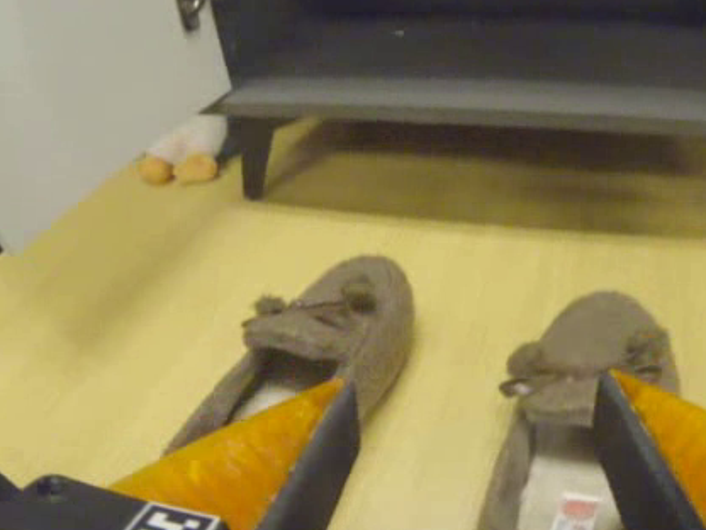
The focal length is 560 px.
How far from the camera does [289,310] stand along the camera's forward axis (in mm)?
280

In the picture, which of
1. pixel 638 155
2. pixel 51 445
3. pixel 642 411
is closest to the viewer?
pixel 642 411

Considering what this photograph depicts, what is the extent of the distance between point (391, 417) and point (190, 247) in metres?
0.26

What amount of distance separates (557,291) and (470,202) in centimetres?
13.4

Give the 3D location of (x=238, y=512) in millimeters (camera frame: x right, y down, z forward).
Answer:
(-25, 56, 96)

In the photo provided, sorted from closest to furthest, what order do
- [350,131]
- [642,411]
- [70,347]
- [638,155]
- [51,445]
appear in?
[642,411], [51,445], [70,347], [638,155], [350,131]

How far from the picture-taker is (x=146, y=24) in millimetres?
348

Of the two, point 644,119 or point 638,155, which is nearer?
point 644,119

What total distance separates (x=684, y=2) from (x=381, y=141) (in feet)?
1.26

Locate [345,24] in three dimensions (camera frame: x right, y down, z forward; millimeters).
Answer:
(-18, -310, 572)

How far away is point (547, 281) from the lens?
37.0 centimetres

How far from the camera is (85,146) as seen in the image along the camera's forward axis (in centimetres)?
33.5

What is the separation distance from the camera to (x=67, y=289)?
1.528 feet

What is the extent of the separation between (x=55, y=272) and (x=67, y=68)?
0.876 feet

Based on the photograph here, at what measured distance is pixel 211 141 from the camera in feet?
1.84

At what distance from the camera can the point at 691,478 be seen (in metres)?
0.09

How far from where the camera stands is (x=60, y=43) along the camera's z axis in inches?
11.37

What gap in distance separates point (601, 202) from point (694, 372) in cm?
20.1

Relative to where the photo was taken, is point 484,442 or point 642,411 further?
point 484,442

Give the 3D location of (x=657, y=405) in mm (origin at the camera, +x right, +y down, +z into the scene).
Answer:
(77, 46, 124)

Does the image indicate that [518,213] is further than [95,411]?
Yes

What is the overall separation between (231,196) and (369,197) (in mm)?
144

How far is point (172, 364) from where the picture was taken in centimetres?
37.4
